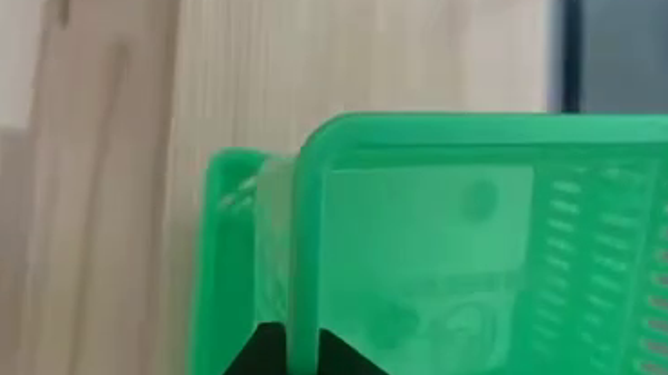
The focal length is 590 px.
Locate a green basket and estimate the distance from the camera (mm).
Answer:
(515, 307), 211 mm

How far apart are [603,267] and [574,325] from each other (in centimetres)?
2.2

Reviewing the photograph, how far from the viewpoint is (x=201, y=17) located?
9.39 inches

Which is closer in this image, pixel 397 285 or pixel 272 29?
pixel 397 285

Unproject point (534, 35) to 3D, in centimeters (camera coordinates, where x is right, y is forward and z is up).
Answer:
(10.0, 32.7, 7.6)

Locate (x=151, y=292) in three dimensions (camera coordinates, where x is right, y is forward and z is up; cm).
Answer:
(-8.4, 25.7, -4.8)

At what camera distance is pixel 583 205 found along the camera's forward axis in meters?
0.206

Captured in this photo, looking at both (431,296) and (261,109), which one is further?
(261,109)

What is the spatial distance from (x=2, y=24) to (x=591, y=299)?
0.835ft

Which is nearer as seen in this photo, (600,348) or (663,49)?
(600,348)

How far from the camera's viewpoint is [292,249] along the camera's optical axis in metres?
0.084

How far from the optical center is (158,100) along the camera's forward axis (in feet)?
0.888

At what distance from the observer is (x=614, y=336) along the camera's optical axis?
0.673 ft

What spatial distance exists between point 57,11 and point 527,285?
0.224 m

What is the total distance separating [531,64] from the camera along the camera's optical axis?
32.4 cm

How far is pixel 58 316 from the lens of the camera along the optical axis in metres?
0.235

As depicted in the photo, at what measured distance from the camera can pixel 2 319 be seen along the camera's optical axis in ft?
0.735

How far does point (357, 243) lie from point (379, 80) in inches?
4.21
